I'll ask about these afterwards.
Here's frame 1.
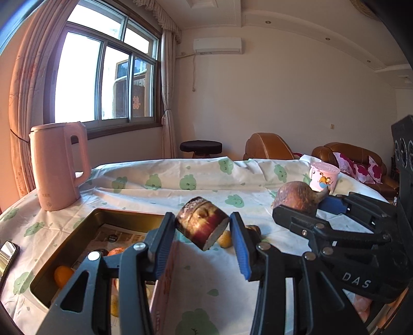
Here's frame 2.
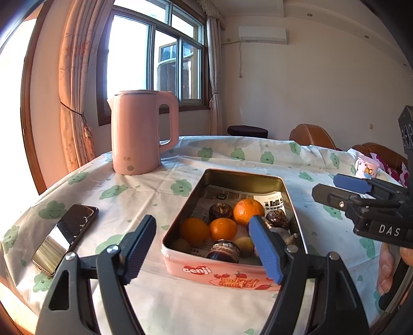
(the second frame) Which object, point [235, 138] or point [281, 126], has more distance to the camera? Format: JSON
{"estimate": "point [281, 126]"}
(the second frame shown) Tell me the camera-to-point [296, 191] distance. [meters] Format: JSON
{"estimate_m": 0.30}
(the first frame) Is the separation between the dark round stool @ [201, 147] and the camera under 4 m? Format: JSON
{"estimate": true}
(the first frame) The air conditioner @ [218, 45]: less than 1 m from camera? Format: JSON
{"estimate": false}
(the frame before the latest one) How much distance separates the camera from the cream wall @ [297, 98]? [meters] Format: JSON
{"estimate_m": 1.99}
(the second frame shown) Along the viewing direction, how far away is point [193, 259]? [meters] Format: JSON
{"estimate_m": 0.13}
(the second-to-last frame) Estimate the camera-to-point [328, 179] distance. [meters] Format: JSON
{"estimate_m": 0.35}
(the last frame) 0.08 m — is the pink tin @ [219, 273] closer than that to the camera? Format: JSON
{"estimate": false}
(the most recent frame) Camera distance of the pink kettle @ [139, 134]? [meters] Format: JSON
{"estimate_m": 0.35}
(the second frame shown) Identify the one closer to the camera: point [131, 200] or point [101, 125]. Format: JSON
{"estimate": "point [131, 200]"}
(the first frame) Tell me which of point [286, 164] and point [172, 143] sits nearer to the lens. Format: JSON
{"estimate": "point [286, 164]"}
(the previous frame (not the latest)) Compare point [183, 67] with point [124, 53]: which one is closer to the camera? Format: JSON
{"estimate": "point [124, 53]"}
